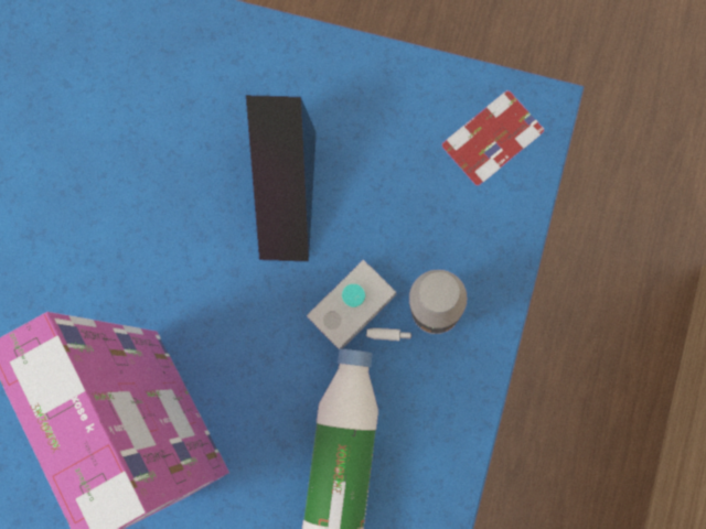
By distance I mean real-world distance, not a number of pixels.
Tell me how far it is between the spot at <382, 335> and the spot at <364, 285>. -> 5 centimetres
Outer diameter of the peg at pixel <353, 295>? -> 2 centimetres
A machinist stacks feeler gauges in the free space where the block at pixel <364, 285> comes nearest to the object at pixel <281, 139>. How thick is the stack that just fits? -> 4 centimetres
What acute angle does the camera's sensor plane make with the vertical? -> 80 degrees
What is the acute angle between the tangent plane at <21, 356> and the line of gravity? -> 90 degrees
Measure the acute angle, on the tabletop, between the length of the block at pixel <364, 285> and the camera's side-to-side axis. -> 44 degrees
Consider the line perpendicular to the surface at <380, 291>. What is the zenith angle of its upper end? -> 0 degrees
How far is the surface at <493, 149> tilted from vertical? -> 90 degrees
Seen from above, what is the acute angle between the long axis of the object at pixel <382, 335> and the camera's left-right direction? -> 5 degrees
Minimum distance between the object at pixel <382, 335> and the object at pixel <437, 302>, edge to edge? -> 1 centimetre
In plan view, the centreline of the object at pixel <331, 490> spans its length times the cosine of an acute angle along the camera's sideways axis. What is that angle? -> 83 degrees
